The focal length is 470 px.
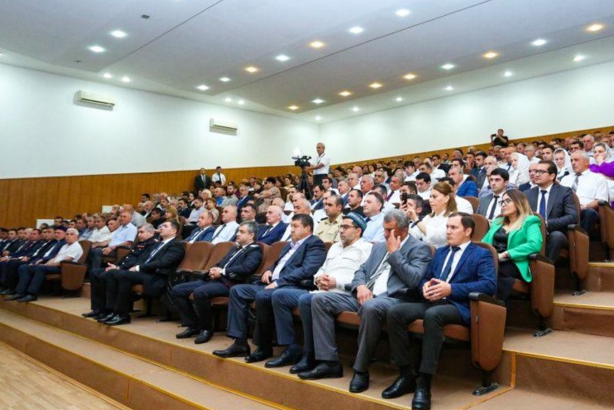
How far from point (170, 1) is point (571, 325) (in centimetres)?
476

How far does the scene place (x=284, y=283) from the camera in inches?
108

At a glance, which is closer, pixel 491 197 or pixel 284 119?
pixel 491 197

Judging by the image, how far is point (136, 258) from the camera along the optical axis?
4.14 meters

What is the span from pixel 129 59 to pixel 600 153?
20.3 ft

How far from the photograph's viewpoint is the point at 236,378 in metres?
2.50

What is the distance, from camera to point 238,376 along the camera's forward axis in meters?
2.49

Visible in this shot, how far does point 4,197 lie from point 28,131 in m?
1.08

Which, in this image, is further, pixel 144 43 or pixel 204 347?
pixel 144 43

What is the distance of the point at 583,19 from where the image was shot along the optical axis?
203 inches

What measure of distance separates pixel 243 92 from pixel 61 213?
3.61 m

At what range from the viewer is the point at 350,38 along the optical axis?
587cm

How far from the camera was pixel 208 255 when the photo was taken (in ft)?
12.2

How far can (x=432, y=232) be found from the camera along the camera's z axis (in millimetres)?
2665

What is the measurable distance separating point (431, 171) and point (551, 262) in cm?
327

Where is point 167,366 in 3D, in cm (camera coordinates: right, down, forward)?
(-83, 97, 299)

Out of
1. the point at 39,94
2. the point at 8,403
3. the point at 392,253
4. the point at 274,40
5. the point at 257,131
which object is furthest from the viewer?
the point at 257,131

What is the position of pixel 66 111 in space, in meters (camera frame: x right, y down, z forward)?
(-3.97, -1.57, 8.14)

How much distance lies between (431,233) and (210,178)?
7.42m

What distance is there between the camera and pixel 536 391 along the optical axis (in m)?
1.79

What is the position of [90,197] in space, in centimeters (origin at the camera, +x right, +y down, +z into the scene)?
(-363, -14, 831)

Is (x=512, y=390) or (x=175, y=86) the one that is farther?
(x=175, y=86)

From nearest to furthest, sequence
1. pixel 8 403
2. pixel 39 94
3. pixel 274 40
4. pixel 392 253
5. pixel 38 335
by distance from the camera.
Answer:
pixel 392 253, pixel 8 403, pixel 38 335, pixel 274 40, pixel 39 94
